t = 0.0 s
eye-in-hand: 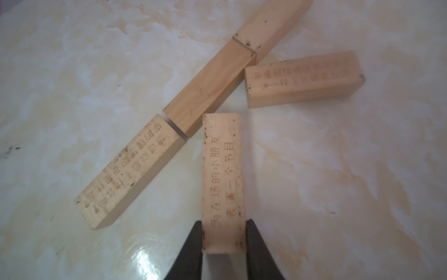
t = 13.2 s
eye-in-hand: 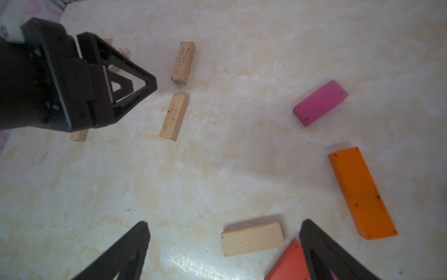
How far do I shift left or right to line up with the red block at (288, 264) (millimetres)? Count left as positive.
-74
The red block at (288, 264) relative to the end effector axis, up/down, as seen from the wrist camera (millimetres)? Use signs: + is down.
108
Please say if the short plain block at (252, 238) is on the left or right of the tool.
right
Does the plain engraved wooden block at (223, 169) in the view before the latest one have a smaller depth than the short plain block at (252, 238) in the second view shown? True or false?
true
